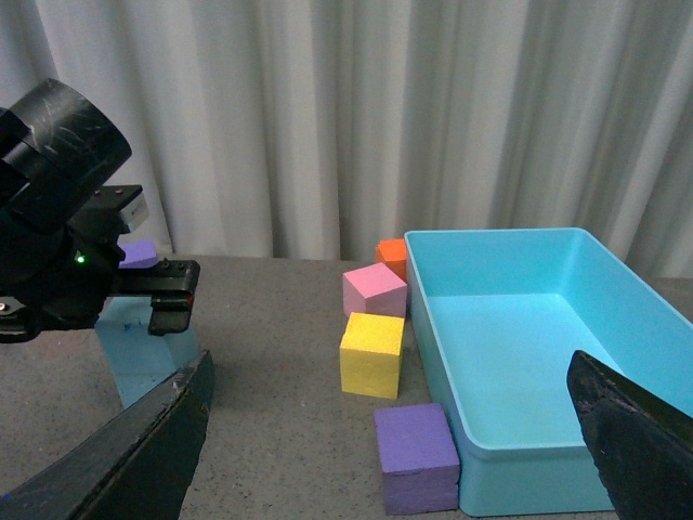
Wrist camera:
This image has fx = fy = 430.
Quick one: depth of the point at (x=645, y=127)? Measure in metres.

0.574 meters.

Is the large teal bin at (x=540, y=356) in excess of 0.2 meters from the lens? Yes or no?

Yes.

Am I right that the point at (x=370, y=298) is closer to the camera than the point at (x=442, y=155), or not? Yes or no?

Yes.

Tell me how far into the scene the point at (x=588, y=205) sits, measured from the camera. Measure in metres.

0.650 meters.

